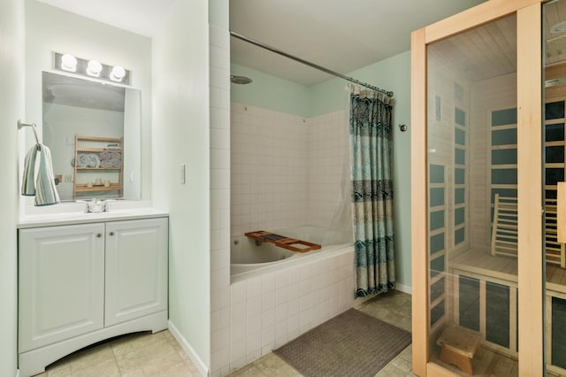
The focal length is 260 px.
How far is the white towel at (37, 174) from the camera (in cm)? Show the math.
Endpoints: (36, 143), (48, 205)
Physical size ≈ 39.7 cm
Size in pixels = √((48 - 36)² + (205 - 143)²) = 63 px
Distance from the camera = focal length · physical size / size in pixels = 260 · 39.7 / 63 = 163.8 cm
